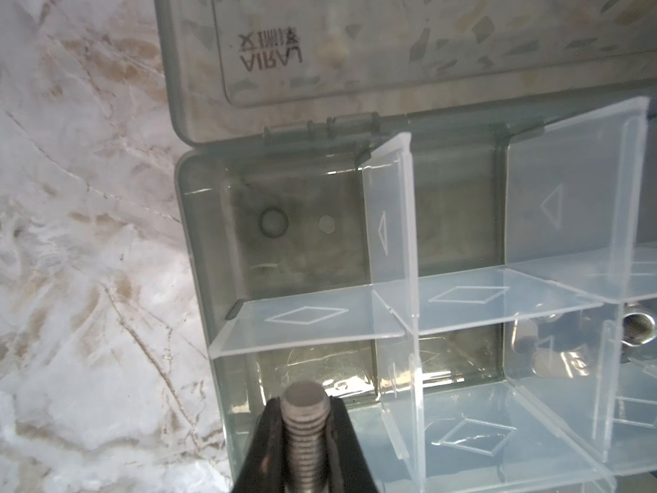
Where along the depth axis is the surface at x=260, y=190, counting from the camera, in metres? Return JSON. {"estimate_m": 0.144}
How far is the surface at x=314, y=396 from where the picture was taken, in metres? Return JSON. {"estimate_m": 0.085}
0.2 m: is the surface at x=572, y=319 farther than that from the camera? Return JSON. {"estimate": false}
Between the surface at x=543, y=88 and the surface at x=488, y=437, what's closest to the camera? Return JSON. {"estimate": "surface at x=488, y=437"}
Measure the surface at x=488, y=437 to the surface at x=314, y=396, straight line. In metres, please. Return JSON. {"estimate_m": 0.098}
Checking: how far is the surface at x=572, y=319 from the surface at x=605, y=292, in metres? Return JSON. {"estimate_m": 0.017}
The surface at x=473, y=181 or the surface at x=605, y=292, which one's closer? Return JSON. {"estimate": "surface at x=605, y=292"}
